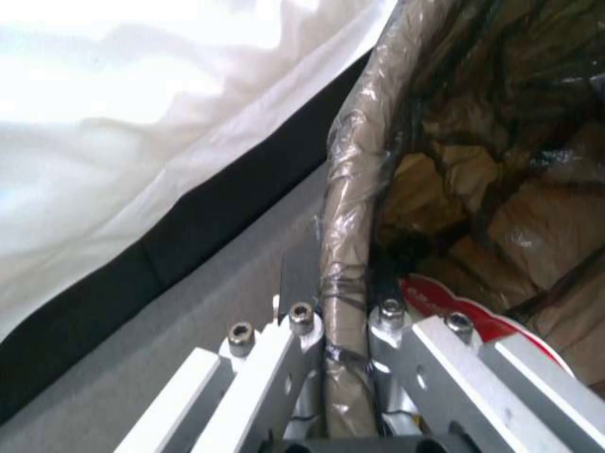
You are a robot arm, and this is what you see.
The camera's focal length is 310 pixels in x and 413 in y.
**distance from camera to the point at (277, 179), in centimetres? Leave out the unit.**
49

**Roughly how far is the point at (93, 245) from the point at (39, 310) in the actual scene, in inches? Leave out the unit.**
4

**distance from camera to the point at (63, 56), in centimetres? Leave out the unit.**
22

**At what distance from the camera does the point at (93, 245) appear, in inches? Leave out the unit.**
12

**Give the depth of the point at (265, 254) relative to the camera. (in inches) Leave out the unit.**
19

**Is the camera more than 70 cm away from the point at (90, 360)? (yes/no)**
no

